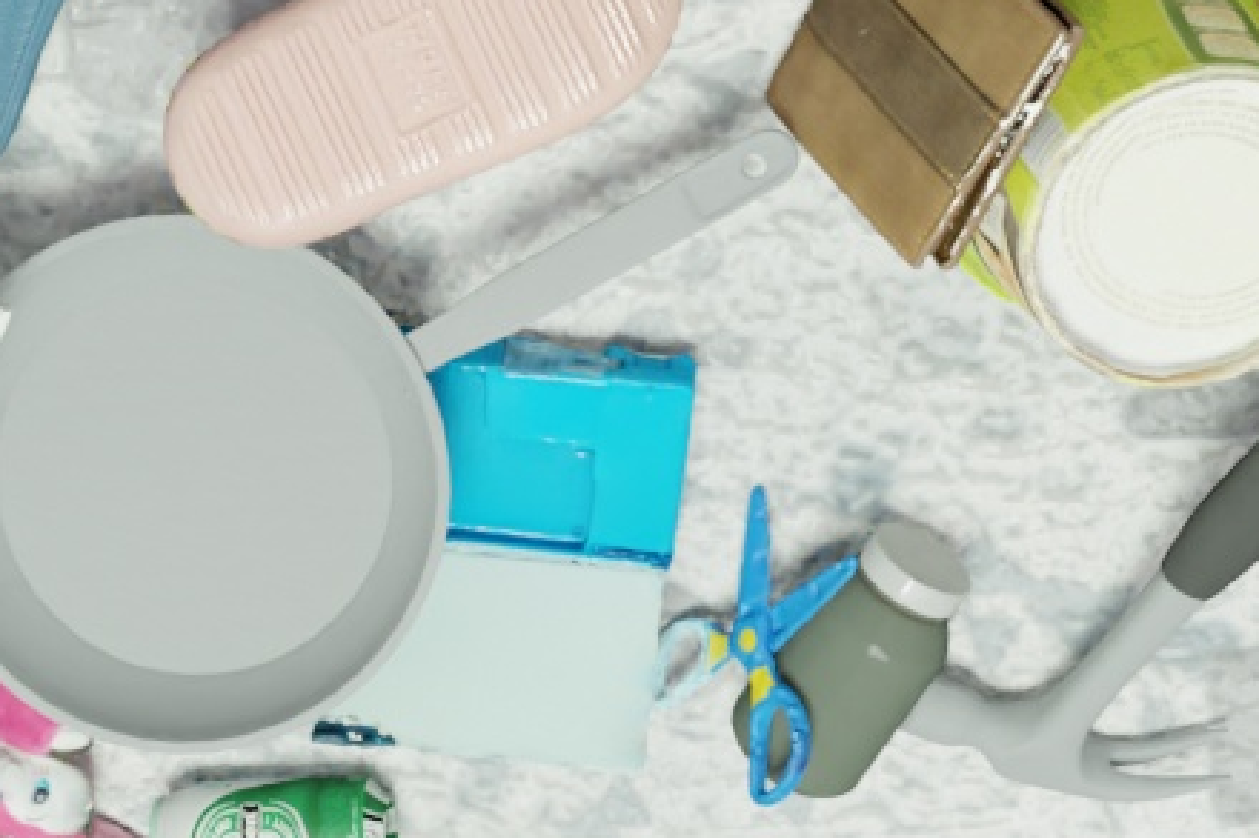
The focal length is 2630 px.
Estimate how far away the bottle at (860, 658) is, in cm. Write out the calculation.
Opposite edges: (964, 567), (797, 788)
Physical span across the line of sight ≈ 11.0 cm
Span in the image = sqrt((964 - 797)^2 + (788 - 567)^2) = 277 px
Depth = focal length * physical span / span in the image = 2630 * 11.0 / 277 = 104.4 cm
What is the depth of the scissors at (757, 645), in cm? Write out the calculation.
Opposite edges: (757, 486), (771, 806)
Physical span across the line of sight ≈ 12.7 cm
Span in the image = sqrt((771 - 757)^2 + (806 - 486)^2) = 320 px
Depth = focal length * physical span / span in the image = 2630 * 12.7 / 320 = 104.4 cm
